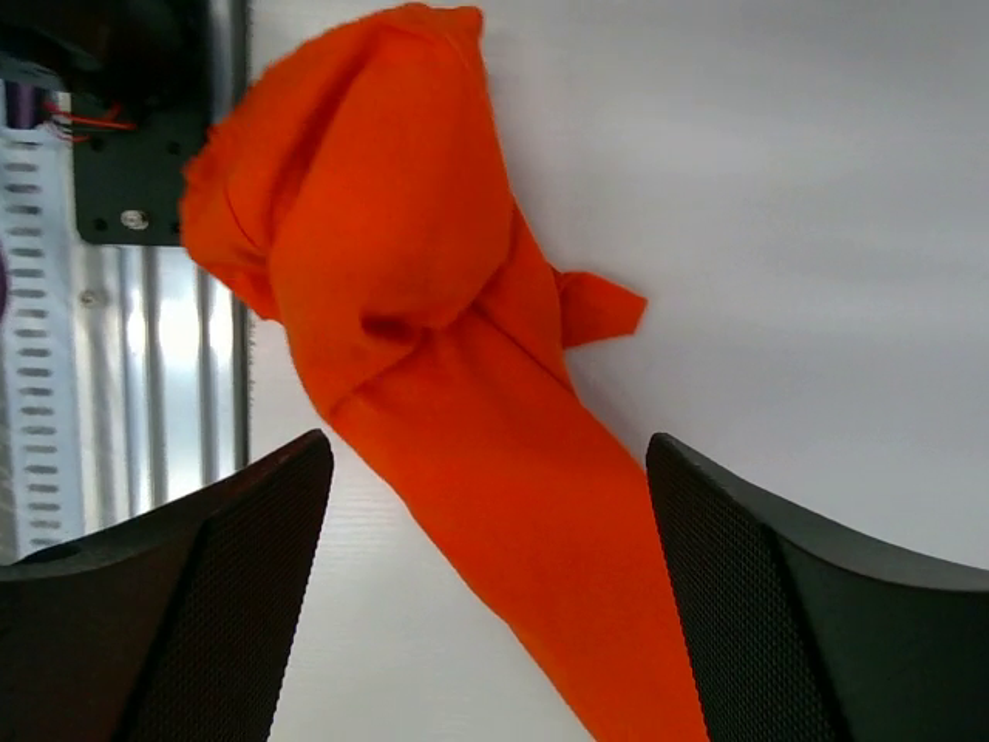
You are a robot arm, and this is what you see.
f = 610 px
Query: Would the gripper have to move left or right to meet the orange fabric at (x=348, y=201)?
[A] left
[B] right
Result: A
Query: How far must I push the gripper forward so the fingertips line up with the orange fabric?
[A] 9.3in
[B] 3.3in
[C] 15.5in
[D] 5.6in
Result: D
